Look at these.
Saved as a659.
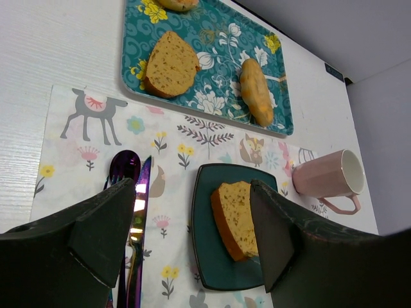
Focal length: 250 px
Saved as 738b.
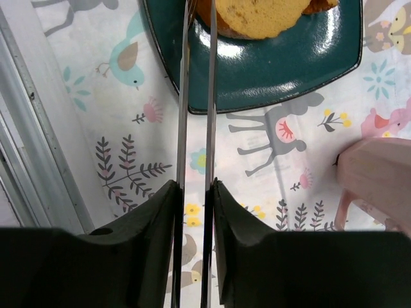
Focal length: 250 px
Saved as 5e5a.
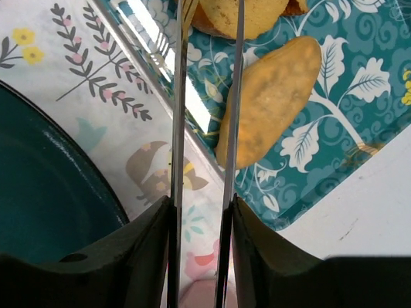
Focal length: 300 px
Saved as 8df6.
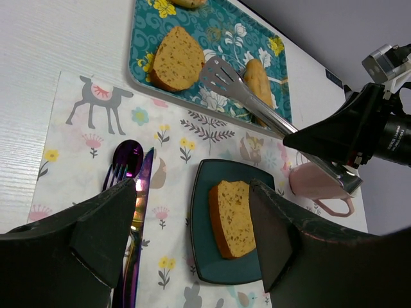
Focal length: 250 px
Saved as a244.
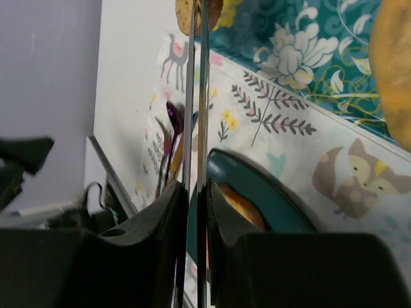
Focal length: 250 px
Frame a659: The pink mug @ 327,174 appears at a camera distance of 44.8 centimeters.
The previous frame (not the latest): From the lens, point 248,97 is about 35.0 centimeters away.
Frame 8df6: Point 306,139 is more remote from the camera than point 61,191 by 4.9 centimeters.
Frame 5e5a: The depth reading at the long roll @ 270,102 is 25.3 centimeters.
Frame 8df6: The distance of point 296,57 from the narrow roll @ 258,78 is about 28.9 centimeters.
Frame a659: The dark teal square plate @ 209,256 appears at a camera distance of 34.4 centimeters.
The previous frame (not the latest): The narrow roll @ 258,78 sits 47.3 centimeters from the camera.
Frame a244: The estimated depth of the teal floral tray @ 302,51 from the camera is 21.6 centimeters.
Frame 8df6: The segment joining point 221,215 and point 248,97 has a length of 17.0 centimeters.
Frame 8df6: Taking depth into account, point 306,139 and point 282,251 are 26.8 centimeters apart.
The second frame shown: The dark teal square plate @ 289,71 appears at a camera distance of 22.9 centimeters.
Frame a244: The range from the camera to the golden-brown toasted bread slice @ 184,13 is 21.3 centimeters.
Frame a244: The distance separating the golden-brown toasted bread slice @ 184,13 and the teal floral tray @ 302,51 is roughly 10.6 centimeters.
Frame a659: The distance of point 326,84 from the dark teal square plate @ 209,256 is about 63.6 centimeters.
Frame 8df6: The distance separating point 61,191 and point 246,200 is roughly 25.7 centimeters.
